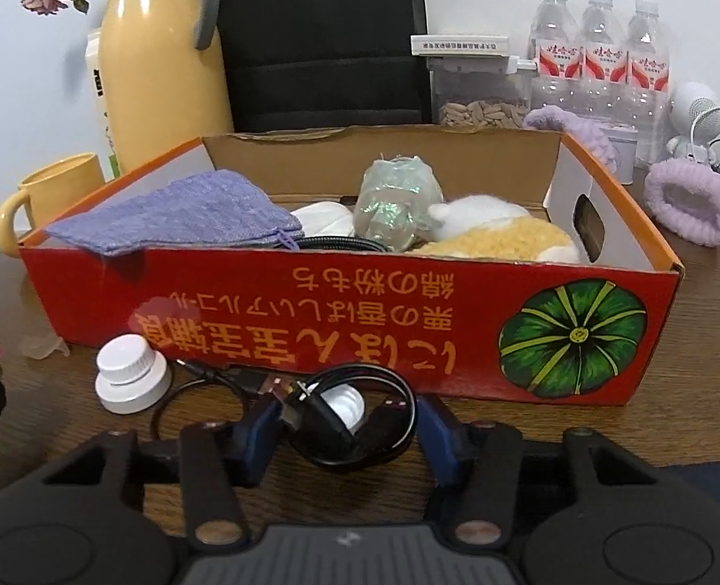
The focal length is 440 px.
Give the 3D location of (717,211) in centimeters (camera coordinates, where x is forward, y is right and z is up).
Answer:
(27.6, 30.1, 6.9)

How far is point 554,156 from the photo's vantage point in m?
0.327

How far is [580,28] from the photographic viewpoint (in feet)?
1.421

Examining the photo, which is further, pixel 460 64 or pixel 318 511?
pixel 460 64

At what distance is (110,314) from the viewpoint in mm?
207

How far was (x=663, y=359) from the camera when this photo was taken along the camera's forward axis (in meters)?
0.194

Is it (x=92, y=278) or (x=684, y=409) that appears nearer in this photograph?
(x=684, y=409)

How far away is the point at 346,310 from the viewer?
6.68 inches

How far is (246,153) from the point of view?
0.386m

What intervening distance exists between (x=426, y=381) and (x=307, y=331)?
54mm

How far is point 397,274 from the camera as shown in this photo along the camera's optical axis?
0.509 feet

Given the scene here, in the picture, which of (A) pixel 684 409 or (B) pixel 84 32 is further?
(B) pixel 84 32

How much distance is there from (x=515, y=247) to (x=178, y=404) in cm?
17.0

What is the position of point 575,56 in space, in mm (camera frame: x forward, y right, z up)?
(435, 263, 287)

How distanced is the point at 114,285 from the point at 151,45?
301 mm

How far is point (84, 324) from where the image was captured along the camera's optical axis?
0.719 feet

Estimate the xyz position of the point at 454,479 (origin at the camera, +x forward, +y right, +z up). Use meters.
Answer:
(0.088, 0.021, -0.041)

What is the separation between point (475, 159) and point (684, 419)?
0.845 feet

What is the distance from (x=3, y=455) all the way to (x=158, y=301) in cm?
12.3

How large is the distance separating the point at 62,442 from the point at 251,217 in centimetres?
17.0

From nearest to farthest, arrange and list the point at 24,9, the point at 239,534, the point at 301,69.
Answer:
the point at 239,534 < the point at 301,69 < the point at 24,9

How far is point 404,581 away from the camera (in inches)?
1.83

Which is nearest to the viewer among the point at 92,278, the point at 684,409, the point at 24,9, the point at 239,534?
the point at 239,534
